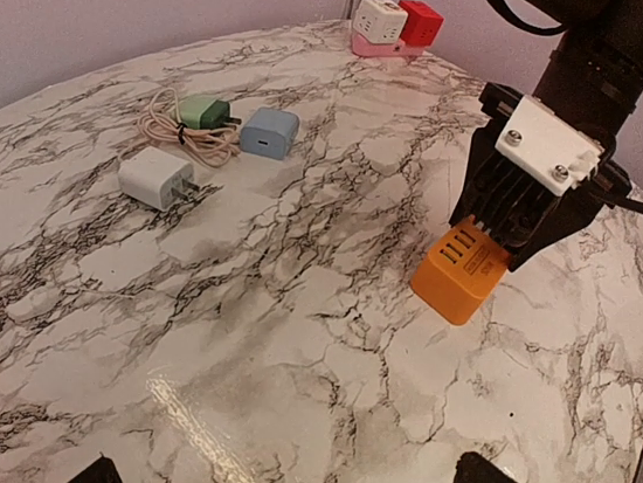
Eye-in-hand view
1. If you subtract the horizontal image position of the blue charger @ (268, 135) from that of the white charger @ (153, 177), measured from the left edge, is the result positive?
no
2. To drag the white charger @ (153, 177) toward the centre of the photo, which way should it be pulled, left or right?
right
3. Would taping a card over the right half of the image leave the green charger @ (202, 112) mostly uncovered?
yes
